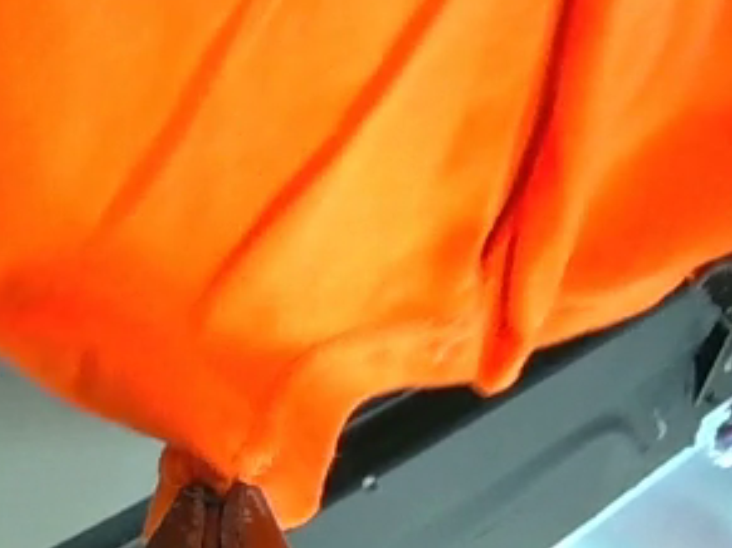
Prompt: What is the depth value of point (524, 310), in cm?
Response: roughly 22.8 cm

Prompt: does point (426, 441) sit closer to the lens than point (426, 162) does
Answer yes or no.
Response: no

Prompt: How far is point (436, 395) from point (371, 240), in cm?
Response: roughly 11.7 cm

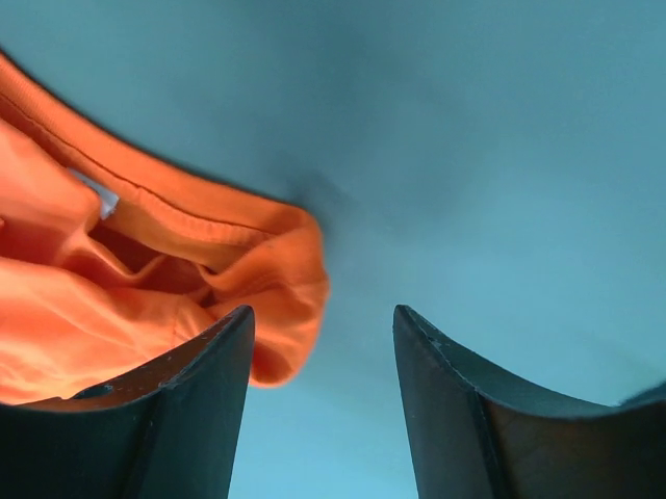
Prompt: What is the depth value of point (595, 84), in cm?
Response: roughly 12.8 cm

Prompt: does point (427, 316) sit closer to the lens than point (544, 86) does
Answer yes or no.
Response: no

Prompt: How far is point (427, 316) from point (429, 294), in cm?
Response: roughly 1.4 cm

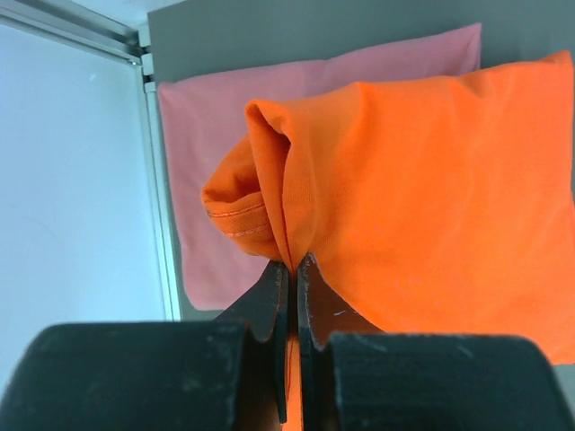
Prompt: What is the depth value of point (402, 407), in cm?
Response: roughly 2.9 cm

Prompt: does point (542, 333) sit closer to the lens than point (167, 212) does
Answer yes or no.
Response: yes

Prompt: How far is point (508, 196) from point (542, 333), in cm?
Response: roughly 9.5 cm

